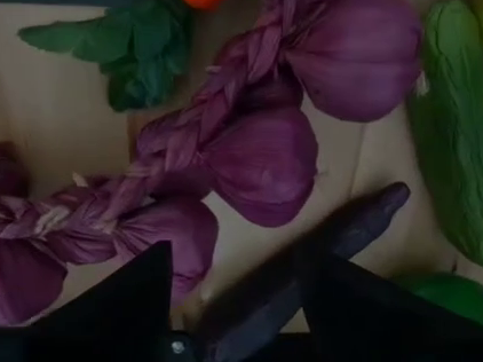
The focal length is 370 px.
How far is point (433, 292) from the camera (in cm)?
22.7
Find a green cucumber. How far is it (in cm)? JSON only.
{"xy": [454, 107], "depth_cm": 18.5}
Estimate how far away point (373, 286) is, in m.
0.076
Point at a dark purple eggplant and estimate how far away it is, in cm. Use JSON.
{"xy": [246, 315], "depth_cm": 23.2}
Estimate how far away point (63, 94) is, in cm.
20.0
